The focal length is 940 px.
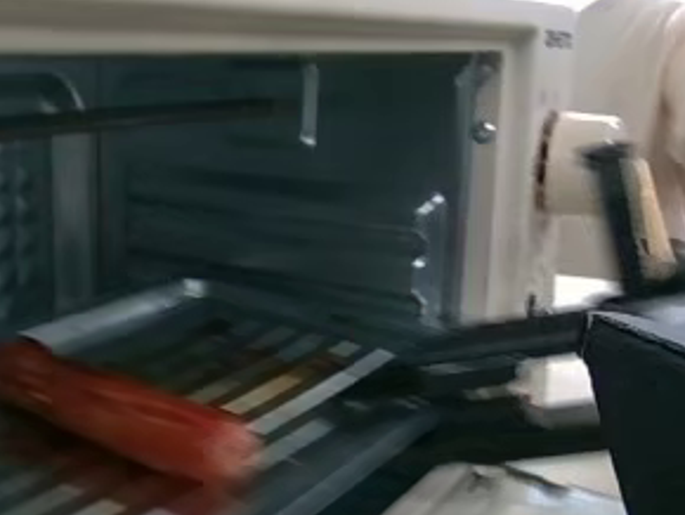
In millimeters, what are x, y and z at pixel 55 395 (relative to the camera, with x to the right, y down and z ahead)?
(-97, 47, 304)

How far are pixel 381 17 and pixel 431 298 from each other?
0.162 m

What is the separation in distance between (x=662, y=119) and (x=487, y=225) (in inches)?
28.02

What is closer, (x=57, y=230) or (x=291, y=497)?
(x=291, y=497)

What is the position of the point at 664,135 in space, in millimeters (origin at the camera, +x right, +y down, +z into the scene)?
(320, -122, 994)

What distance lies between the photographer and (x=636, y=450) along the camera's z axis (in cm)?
9.5

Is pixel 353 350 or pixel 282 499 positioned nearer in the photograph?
pixel 282 499

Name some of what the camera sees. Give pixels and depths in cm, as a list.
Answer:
- sausage tray (157, 490): 26.7 cm

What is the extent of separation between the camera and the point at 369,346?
15.44 inches

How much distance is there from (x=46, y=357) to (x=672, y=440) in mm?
270

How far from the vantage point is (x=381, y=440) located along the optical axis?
304 mm

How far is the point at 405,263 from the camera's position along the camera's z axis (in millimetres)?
382

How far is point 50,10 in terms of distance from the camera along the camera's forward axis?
0.142 meters

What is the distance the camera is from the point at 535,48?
347mm

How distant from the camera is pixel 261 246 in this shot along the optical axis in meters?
0.436

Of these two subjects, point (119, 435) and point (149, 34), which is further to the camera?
point (119, 435)

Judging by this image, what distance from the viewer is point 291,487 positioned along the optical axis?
269mm
